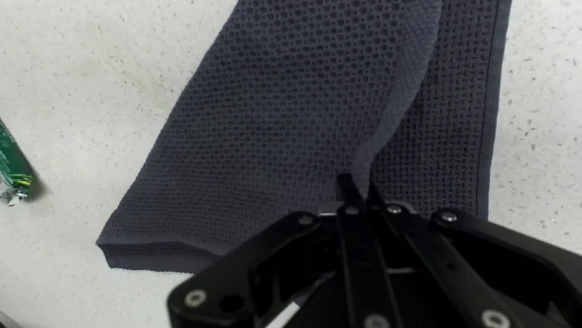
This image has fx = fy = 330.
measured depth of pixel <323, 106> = 203 millimeters
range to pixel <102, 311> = 393 millimeters
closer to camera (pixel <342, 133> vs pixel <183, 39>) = Pixel <342, 133>
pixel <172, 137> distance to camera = 234 millimeters
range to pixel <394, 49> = 184 millimeters
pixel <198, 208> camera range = 252 millimeters
